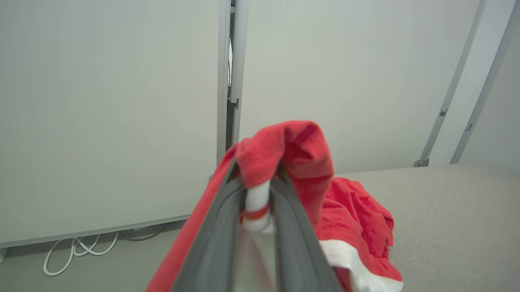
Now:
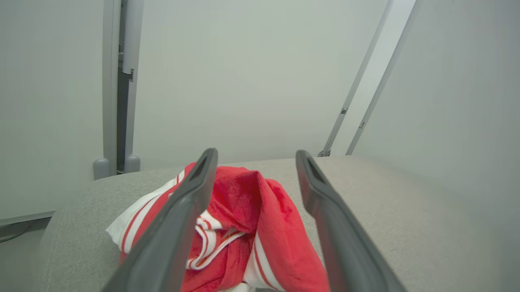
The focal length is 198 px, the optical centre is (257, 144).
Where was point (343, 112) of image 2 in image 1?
[442, 114]
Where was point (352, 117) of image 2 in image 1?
[454, 119]
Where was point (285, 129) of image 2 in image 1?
[372, 139]
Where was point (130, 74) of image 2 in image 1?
[235, 103]
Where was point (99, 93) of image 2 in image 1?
[215, 121]
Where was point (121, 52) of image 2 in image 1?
[230, 87]
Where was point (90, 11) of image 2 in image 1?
[209, 59]
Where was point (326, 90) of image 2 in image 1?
[418, 92]
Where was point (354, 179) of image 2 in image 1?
[473, 193]
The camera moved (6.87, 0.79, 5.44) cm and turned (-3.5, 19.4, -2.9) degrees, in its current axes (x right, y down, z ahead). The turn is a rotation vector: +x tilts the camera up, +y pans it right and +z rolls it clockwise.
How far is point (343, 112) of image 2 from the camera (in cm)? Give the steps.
Same point in image 1: (442, 114)
Lens distortion: too large to triangulate
Depth ≈ 123.5 cm
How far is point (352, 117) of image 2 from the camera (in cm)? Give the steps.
Same point in image 1: (454, 119)
Lens distortion: too large to triangulate
Depth ≈ 120.8 cm
